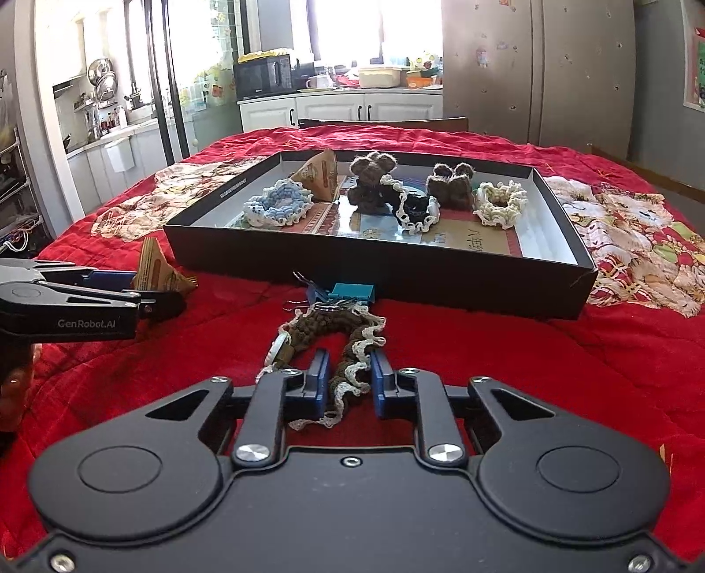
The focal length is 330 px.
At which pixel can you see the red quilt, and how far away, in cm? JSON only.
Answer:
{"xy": [551, 375], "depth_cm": 14.8}

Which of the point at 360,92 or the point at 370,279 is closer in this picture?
the point at 370,279

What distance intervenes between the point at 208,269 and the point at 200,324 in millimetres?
62

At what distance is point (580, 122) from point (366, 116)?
116.7cm

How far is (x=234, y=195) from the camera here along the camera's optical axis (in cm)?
33.0

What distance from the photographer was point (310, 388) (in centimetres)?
9.4

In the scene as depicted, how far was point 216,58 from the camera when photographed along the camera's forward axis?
1.781 metres

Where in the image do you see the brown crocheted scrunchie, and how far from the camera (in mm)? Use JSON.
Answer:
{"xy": [358, 351], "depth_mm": 139}

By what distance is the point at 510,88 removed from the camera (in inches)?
43.50

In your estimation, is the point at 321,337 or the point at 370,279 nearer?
the point at 321,337

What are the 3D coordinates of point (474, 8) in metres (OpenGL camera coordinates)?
(0.515, 1.120, -0.943)

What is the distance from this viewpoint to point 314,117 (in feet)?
6.048

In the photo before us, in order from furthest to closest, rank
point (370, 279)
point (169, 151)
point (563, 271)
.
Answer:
point (169, 151) → point (370, 279) → point (563, 271)

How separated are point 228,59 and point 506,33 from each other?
6.140ft

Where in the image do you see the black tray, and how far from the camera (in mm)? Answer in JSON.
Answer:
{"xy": [441, 287], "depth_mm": 194}

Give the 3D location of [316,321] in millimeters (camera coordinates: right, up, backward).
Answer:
(-20, -25, -186)

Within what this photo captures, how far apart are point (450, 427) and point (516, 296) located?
0.142 meters

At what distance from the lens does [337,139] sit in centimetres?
57.0

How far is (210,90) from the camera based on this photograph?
1859 mm

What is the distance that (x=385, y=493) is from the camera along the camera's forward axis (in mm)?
46
